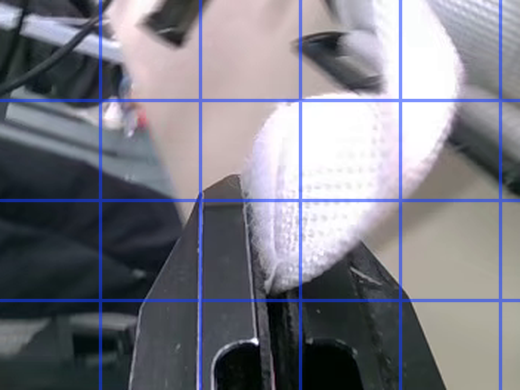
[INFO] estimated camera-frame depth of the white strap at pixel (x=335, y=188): 68mm
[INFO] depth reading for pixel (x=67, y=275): 823mm
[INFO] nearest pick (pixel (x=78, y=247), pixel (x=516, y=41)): pixel (x=516, y=41)
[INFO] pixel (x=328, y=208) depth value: 68mm
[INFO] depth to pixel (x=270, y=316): 70mm
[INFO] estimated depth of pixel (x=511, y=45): 72mm
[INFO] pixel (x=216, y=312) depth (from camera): 64mm
